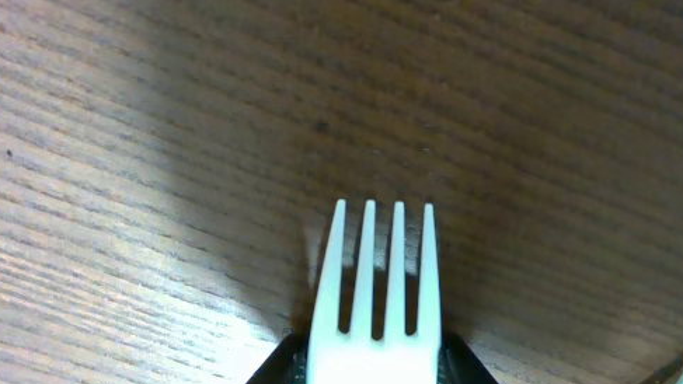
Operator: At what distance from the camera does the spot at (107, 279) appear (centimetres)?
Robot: It's about 9.3 centimetres away.
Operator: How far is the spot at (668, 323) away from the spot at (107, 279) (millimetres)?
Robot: Around 113 millimetres, point to point.
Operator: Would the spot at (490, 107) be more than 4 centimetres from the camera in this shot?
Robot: yep
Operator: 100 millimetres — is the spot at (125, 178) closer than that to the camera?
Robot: yep
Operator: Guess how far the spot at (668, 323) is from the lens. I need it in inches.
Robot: 3.4 inches or so.
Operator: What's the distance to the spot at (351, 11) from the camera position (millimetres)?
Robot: 70 millimetres.
